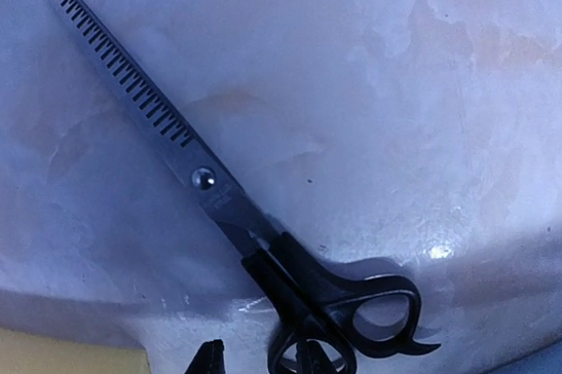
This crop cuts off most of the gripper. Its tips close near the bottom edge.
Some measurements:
Counting only the direction the gripper points, the black-handled silver thinning scissors is ahead of the jaw tips by 1.3 cm.
The lateral shift required before the jaws line up with the black-handled silver thinning scissors is 1.6 cm right.
